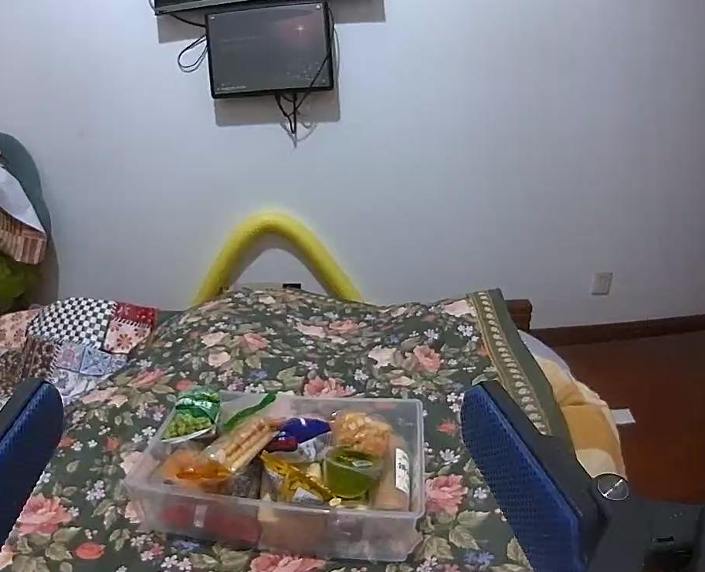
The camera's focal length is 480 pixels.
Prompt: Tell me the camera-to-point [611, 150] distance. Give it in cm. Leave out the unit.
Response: 150.9

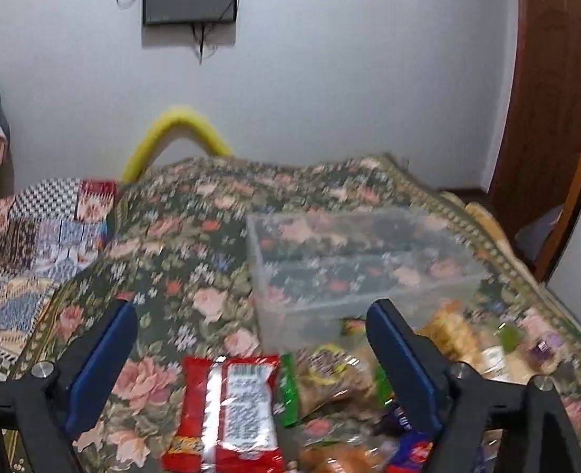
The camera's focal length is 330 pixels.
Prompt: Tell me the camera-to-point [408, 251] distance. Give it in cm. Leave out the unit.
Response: 47.4

